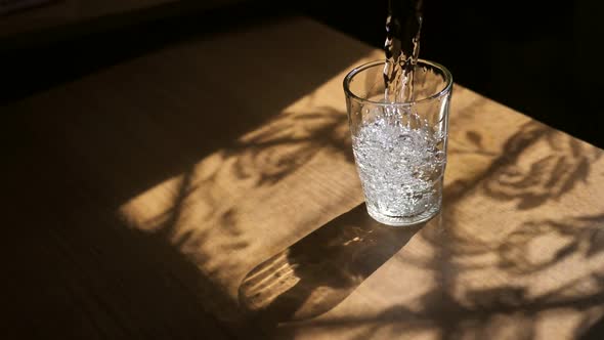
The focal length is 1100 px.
Prompt: From the image, estimate how long the clear glass tumbler near [399, 141] really is.
a. 129 millimetres
b. 191 millimetres
Response: a

Prompt: Exceeds 40 millimetres in width: the clear glass tumbler near [399, 141]?
a. Yes
b. No
Response: a

Prompt: Need depth of the glass rim near [402, 102] from the camera.
a. 1535 millimetres
b. 279 millimetres
c. 493 millimetres
d. 870 millimetres
Response: d

Prompt: What distance is the glass base near [405, 218] from the camera at?
a. 334 millimetres
b. 884 millimetres
c. 1438 millimetres
d. 543 millimetres
Response: b

Prompt: the depth at the clear glass tumbler near [399, 141]?
a. 441 millimetres
b. 621 millimetres
c. 1233 millimetres
d. 875 millimetres
Response: d

Prompt: Actual length of the glass rim near [402, 102], please.
a. 139 millimetres
b. 85 millimetres
c. 227 millimetres
Response: b

